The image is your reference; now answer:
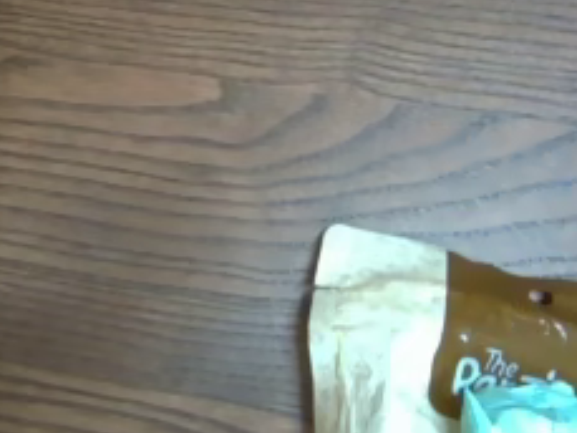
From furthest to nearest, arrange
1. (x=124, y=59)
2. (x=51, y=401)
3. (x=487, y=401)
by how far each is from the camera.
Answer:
(x=124, y=59) → (x=51, y=401) → (x=487, y=401)

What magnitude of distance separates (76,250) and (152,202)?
35 mm

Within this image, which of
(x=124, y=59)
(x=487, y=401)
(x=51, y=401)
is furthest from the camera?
(x=124, y=59)

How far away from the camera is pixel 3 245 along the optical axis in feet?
1.01

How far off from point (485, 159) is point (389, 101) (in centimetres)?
4.1

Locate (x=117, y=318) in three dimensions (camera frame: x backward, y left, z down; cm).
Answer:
(-30.6, 6.6, 3.9)

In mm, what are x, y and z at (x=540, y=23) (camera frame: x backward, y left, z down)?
(-333, -90, -71)

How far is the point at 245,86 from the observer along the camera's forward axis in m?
0.32

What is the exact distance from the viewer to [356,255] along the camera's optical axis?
0.31 meters

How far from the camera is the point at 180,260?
0.31 metres

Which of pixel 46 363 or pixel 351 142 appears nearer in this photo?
pixel 46 363

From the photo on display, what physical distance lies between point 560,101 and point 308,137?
0.09 metres

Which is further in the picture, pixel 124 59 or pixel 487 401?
pixel 124 59

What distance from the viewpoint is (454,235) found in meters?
0.32

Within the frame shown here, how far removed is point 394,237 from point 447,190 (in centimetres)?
2.6

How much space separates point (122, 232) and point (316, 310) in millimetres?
79

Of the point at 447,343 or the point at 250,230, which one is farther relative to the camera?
the point at 250,230

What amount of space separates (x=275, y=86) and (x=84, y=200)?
8.5 cm

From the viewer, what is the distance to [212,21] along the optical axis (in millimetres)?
326

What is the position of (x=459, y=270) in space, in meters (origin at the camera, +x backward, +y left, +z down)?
(-0.308, -0.058, 0.020)

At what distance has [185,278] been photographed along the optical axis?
31.0 cm

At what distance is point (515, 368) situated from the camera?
292 millimetres

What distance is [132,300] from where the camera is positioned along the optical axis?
0.31 meters
